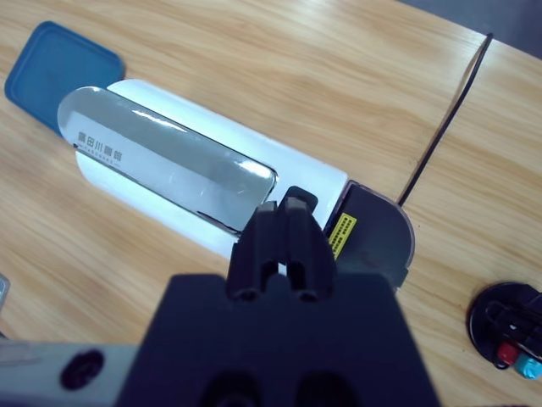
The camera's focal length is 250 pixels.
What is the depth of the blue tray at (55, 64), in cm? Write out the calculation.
True size ≈ 17.2 cm
Edges: (34, 117), (88, 40)
Size in pixels = √((88 - 34)² + (117 - 40)²) = 94 px
Distance from the camera = focal length · true size / size in pixels = 250 · 17.2 / 94 = 45.7 cm
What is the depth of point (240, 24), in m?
0.410
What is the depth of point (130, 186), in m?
0.180
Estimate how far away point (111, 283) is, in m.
0.412
